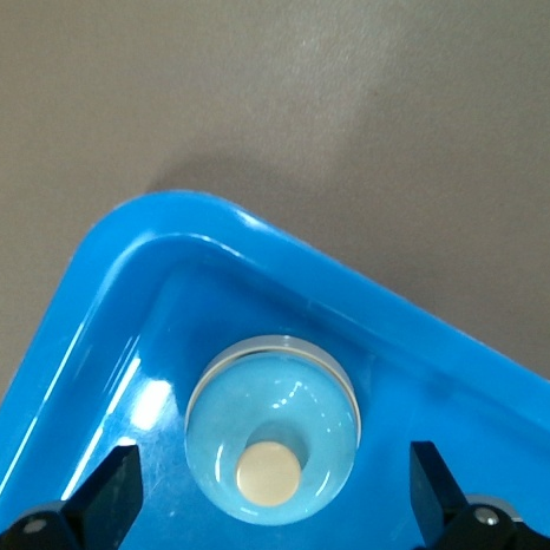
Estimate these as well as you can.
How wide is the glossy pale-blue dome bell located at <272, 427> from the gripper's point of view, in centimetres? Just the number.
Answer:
5.8
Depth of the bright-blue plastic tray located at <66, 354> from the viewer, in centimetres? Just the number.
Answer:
13.7
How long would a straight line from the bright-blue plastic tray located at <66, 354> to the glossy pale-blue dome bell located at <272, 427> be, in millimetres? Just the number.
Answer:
66
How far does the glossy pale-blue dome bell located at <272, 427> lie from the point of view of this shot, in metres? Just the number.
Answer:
0.141
